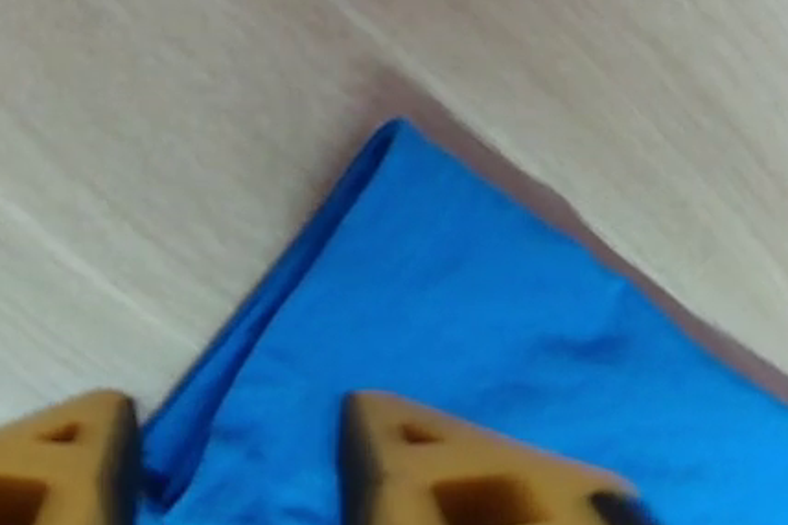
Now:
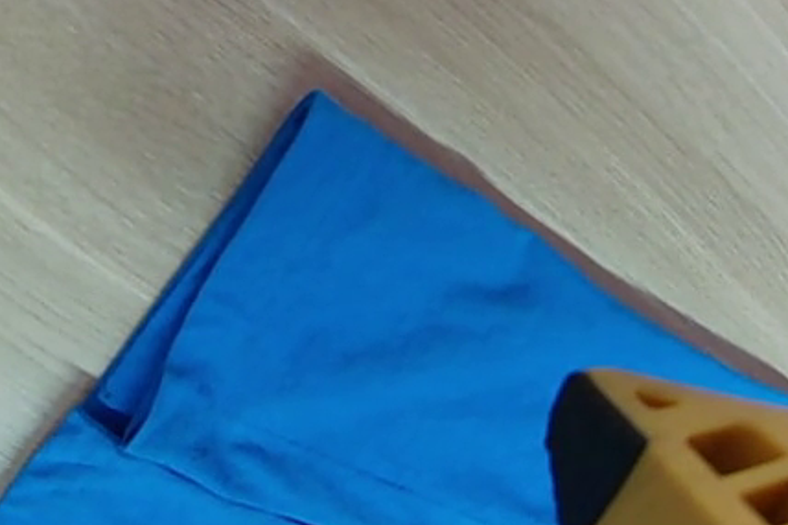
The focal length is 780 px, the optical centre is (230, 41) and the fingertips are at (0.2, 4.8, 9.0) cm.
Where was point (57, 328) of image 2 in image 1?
[90, 377]
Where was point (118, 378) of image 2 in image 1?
[158, 435]
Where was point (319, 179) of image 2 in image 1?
[397, 219]
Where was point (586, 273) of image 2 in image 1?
[679, 324]
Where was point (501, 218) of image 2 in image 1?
[594, 264]
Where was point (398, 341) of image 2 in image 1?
[473, 400]
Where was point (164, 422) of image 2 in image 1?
[209, 491]
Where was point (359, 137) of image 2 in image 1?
[446, 173]
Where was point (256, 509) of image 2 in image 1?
out of view
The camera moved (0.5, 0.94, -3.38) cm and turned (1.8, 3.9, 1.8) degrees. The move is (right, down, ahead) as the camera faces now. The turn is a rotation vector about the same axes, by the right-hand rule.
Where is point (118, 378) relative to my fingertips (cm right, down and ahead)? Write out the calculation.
In image 1: (158, 435)
Lens distortion: too large to triangulate
Estimated depth ≈ 21.2 cm
Right of the camera ≈ -3.3 cm
Down from the camera ≈ 9.9 cm
From the fingertips = (right, down, depth) - fingertips = (-3.3, 9.9, 21.2) - (0.2, 4.8, 9.0) = (-3.5, 5.1, 12.2) cm
Is that point where the fingertips would close? no
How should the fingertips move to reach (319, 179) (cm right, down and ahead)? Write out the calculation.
In image 1: (397, 219)
Lens distortion: small
With the camera's turn undone = (397, 219) rotated by (-1.8, -3.9, -1.8) degrees = (349, 238)
Disparity in y = 238 - 179 = 59 px
Pixels from centre = 238 - 41 = 197 px
Depth = (focal length * move down - pixels from centre * move ahead) / disparity = (780 * 0.94 - 197 * (-3.38)) / 59 = (733.2 - (-665.86)) / 59 = 1399.06 / 59 = 23.7 cm
Right of the camera = (x - centre x) * depth / focal length = (319 - 230) * 23.7 / 780 = 2.7 cm
Down from the camera = (y - centre y) * depth / focal length = (179 - 41) * 23.7 / 780 = 4.2 cm
From the fingertips = (right, down, depth) - fingertips = (2.7, 4.2, 23.7) - (0.2, 4.8, 9.0) = (2.5, -0.6, 14.7) cm
Is that point where the fingertips would close? no
